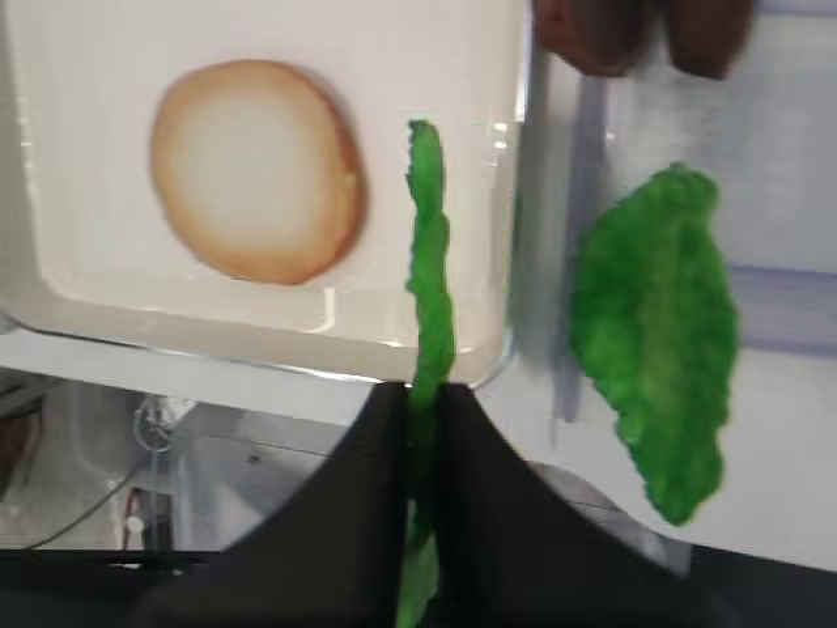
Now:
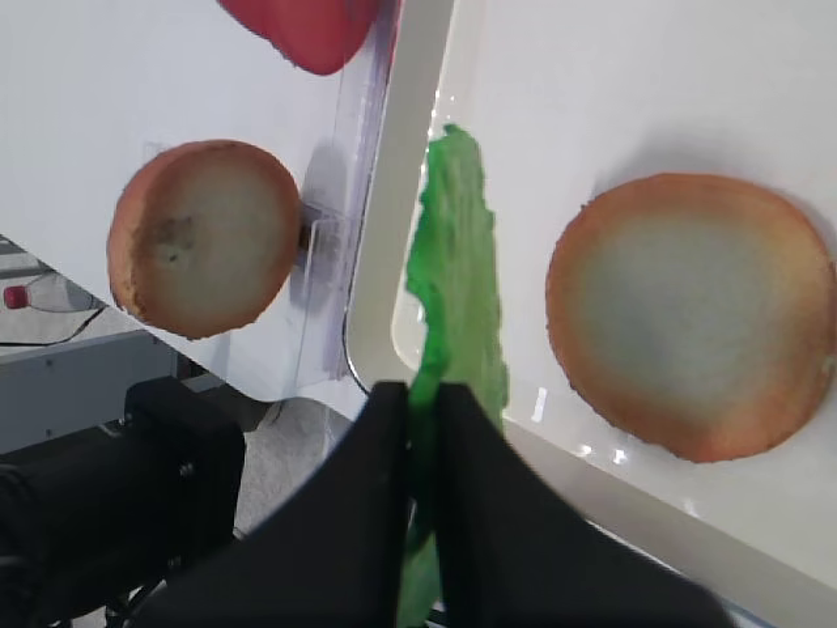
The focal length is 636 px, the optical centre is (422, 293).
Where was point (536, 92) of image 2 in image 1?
[101, 22]
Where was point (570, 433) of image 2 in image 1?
[219, 306]
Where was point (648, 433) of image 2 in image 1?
[260, 275]
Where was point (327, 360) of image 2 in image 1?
out of view
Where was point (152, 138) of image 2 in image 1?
out of view
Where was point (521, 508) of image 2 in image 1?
on the gripper
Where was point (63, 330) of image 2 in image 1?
out of view
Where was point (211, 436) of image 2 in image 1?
out of view
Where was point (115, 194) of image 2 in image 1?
out of view
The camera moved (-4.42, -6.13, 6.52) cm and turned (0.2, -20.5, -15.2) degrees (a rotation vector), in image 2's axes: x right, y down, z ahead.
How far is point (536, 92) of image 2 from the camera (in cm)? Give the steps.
In image 1: (101, 22)
Lens distortion: small
Without the rotation = (101, 22) rotated by (-0.2, 20.5, 15.2) degrees = (422, 8)
Shift in x = 422 − 536 = -114 px
Pixels from centre = 422 − 422 = 0 px
Depth = (focal length × move right − pixels from centre × move ahead) / shift = (636 × (-4.42) − 0 × 6.52) / (-114) = (-2811.12 − 0) / (-114) = -2811.12 / (-114) = 24.7 cm
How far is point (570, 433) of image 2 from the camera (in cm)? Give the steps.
In image 1: (219, 306)
Lens distortion: small
Without the rotation = (219, 306) rotated by (-0.2, 20.5, 15.2) degrees = (454, 286)
Shift in y = 286 − 433 = -147 px
Pixels from centre = 286 − 293 = -7 px
Depth = (focal length × move down − pixels from centre × move ahead) / shift = (636 × (-6.13) − (-7) × 6.52) / (-147) = (-3898.68 − (-45.64)) / (-147) = -3853.04 / (-147) = 26.2 cm
